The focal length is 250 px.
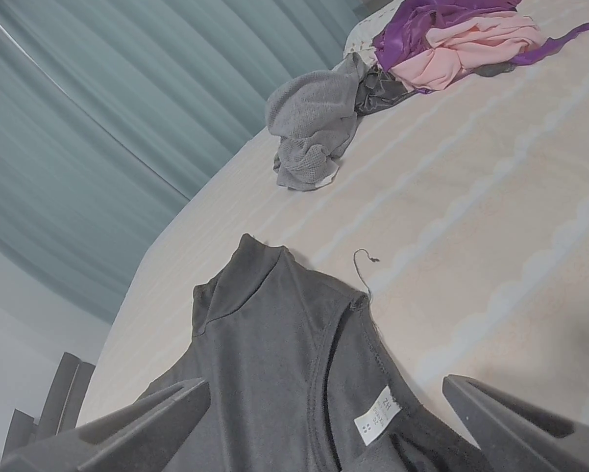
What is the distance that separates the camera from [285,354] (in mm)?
198

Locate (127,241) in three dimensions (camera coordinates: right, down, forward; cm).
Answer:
(-124.2, 2.0, 171.8)

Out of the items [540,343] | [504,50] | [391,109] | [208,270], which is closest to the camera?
[540,343]

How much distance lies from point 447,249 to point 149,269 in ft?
3.53

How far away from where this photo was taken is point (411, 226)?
0.20 metres

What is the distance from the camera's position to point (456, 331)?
0.12 meters

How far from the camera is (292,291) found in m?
0.24

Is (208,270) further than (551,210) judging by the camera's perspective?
Yes

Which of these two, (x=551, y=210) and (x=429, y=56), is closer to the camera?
(x=551, y=210)

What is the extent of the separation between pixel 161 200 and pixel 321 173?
62.19 inches

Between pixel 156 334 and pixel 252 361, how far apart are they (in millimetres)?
340

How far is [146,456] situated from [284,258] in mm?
220

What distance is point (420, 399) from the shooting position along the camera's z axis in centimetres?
11.3

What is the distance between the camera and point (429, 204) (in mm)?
197

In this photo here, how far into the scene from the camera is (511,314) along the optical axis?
0.11m

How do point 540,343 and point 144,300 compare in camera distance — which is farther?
point 144,300

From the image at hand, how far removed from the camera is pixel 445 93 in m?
0.29

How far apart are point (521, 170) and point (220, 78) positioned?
60.54 inches

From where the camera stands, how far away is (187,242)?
27.78 inches

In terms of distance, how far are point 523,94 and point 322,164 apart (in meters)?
0.26

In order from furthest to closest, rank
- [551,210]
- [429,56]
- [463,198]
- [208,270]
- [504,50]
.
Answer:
[208,270] → [429,56] → [504,50] → [463,198] → [551,210]

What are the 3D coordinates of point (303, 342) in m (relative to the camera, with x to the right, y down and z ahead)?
(0.006, 0.085, 0.193)

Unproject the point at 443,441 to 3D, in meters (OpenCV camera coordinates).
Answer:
(0.072, 0.101, 0.088)
